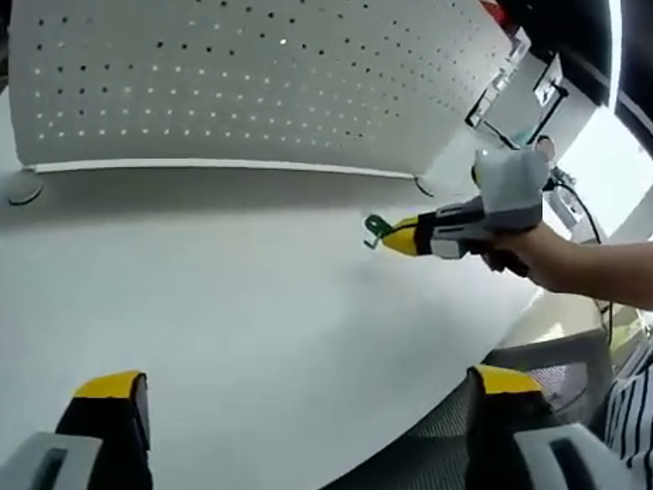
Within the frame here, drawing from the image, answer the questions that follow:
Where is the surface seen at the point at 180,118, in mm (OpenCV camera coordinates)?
(-162, -141, 284)

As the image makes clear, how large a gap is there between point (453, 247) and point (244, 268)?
0.210 metres

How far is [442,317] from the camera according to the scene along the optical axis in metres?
0.370

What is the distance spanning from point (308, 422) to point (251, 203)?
25.0 centimetres

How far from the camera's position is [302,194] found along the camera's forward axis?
404 mm

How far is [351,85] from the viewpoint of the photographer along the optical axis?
0.356 metres

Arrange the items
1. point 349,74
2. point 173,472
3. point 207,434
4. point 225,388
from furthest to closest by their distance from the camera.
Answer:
point 349,74 → point 225,388 → point 207,434 → point 173,472

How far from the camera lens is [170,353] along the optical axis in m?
0.201

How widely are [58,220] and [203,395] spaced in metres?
0.223

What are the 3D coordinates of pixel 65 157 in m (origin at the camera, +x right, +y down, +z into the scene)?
(-0.295, -0.097, 0.233)

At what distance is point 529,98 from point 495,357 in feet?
17.386

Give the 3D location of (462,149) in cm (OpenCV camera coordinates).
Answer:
(55.6, -37.8, 107.8)

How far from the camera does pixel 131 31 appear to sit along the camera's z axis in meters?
0.177

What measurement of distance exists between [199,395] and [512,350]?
0.402m

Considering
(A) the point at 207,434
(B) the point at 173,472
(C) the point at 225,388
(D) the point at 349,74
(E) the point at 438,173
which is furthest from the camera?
(E) the point at 438,173

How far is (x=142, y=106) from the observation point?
247 millimetres

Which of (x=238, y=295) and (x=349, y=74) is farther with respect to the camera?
(x=349, y=74)

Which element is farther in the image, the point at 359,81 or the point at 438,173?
the point at 438,173

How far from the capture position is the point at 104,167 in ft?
0.899

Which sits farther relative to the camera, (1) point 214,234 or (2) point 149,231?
(1) point 214,234

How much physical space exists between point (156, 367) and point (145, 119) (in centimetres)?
25.1

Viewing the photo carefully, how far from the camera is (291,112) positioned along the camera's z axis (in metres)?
0.353

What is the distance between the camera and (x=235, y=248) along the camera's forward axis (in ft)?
0.975
